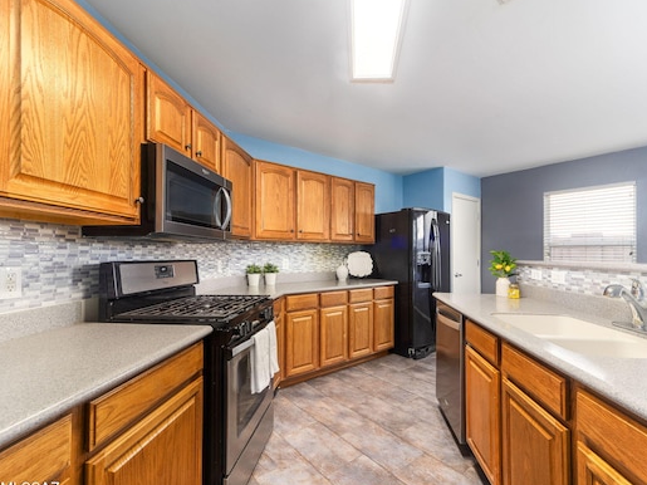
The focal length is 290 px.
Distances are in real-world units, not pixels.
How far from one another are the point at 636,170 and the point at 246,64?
4378 mm

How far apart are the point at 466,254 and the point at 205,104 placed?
13.0 ft

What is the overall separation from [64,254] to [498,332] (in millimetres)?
1973

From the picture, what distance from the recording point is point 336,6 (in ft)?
4.79

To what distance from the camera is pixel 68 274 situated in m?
1.48

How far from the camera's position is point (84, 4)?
158cm

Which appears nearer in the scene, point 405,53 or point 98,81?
point 98,81

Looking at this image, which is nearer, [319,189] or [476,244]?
[319,189]

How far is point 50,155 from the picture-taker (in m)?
1.04

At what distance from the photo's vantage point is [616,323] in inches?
48.5

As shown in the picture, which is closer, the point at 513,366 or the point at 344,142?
the point at 513,366

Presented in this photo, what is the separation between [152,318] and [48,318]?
1.21 ft

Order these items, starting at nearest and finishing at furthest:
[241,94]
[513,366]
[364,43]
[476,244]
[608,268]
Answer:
[513,366] → [608,268] → [364,43] → [241,94] → [476,244]

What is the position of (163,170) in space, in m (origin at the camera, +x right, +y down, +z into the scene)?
(-0.73, -0.34, 1.46)

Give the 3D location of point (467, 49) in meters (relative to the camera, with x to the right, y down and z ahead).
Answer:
(0.88, -1.16, 1.71)

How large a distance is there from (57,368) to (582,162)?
5.18 m

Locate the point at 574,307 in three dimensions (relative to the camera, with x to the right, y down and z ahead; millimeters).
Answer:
(1450, 372, 1549)

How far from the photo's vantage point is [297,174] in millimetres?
3114

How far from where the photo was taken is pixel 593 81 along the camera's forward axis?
6.32ft

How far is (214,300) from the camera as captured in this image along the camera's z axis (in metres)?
1.97

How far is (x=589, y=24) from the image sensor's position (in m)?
1.43

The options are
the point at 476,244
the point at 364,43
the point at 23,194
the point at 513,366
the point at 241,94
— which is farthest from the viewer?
the point at 476,244

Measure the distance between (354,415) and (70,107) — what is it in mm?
2310
